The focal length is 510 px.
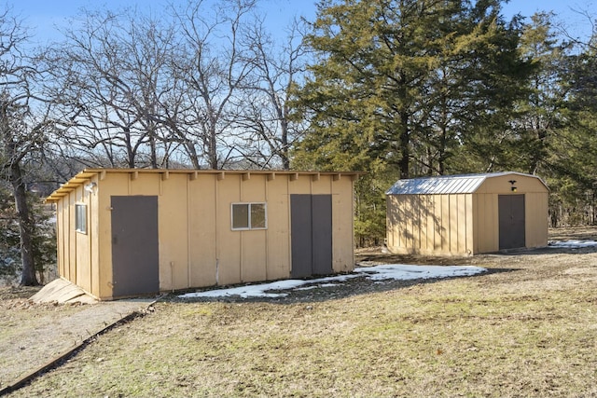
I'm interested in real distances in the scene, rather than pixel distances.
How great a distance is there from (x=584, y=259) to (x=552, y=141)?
13114 millimetres

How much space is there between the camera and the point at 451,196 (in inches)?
572

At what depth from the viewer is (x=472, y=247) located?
1406cm

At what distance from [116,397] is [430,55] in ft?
53.4

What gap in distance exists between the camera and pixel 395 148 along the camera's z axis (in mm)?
17938

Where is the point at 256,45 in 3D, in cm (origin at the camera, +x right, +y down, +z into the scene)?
(-174, -631, 2112)

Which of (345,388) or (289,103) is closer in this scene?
(345,388)

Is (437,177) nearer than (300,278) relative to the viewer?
No

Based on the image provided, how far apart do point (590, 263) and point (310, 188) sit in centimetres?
624

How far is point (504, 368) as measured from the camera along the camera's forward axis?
4.43 meters

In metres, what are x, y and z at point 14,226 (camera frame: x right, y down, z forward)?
(-9.69, 0.95, 17.56)

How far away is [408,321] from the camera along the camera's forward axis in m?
6.39

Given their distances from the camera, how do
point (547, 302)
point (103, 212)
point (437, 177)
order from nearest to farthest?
point (547, 302) < point (103, 212) < point (437, 177)

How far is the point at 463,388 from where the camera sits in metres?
4.05

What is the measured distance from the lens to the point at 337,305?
26.1ft

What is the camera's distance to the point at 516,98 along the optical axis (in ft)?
58.4

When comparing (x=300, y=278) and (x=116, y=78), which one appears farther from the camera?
(x=116, y=78)

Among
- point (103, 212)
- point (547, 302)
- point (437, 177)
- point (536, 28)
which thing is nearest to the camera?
point (547, 302)

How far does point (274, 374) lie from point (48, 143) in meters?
12.7

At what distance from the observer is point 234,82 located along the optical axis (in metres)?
20.7

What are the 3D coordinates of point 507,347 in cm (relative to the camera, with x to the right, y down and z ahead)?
(205, 145, 503)

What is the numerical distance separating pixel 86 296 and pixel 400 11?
14.0 m

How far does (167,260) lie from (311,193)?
3.47 m
